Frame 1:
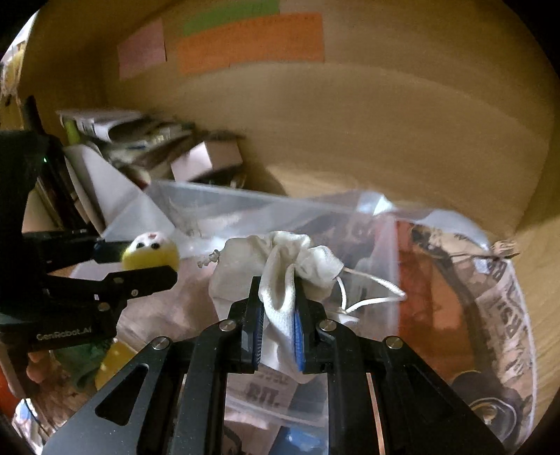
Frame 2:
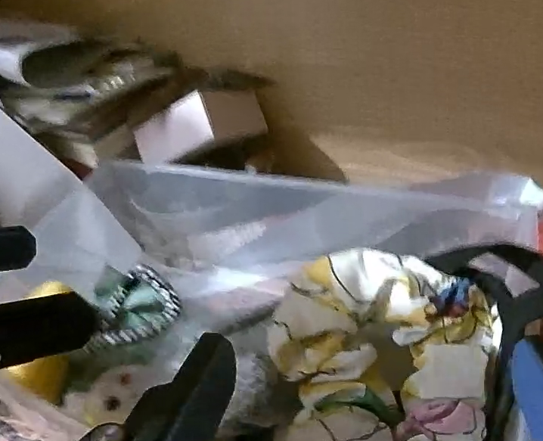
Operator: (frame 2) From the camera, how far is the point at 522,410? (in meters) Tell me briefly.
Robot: 0.092 m or so.
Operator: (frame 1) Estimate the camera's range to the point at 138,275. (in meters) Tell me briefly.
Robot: 0.117 m or so.
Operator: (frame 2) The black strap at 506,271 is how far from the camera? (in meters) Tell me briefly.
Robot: I'd estimate 0.148 m.
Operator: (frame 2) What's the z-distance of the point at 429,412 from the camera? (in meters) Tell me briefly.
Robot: 0.127 m from the camera.
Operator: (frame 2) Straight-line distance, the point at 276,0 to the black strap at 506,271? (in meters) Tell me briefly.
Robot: About 0.245 m, straight-line.
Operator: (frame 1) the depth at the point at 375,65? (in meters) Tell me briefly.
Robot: The camera is 0.153 m from the point at 375,65.
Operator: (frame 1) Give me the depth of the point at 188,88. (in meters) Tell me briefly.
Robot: Looks like 0.250 m.
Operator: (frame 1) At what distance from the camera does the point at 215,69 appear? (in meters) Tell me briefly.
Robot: Estimated at 0.218 m.
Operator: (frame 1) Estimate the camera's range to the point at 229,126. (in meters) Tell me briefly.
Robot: I'd say 0.274 m.
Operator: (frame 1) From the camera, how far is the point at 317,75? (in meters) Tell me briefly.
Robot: It's 0.187 m away.
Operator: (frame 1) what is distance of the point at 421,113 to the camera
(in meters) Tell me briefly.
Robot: Around 0.163 m.
